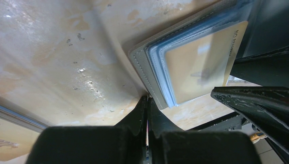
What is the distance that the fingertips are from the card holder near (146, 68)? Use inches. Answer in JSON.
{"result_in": 2.1}
